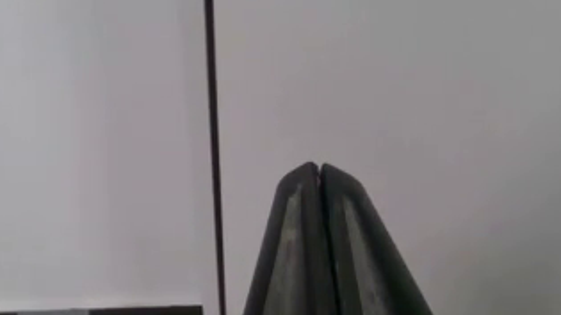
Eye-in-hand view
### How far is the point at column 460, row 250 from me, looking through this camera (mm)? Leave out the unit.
312

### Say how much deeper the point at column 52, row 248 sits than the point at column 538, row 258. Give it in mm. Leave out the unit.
278

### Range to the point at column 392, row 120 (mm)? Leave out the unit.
262

